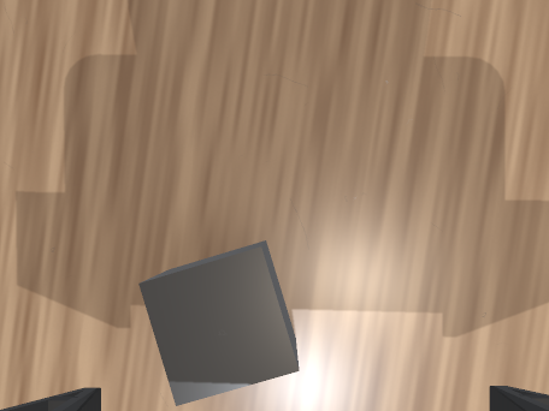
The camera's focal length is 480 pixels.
> Give the depth of the spot at pixel (90, 361) relative to the camera.
(A) 30 cm
(B) 19 cm
(C) 48 cm
(D) 78 cm
(B) 19 cm
> distance from the block near (220, 323) to the spot at pixel (90, 361)?
(A) 10 cm
(B) 7 cm
(B) 7 cm
> Determine the distance from the spot at pixel (78, 270) to the spot at pixel (45, 52).
(A) 15 cm
(B) 9 cm
(C) 5 cm
(D) 25 cm
(B) 9 cm
> Would you say the block near (220, 323) is behind the spot at pixel (78, 270), depth-wise, from the camera's view?
(A) Yes
(B) No
(B) No
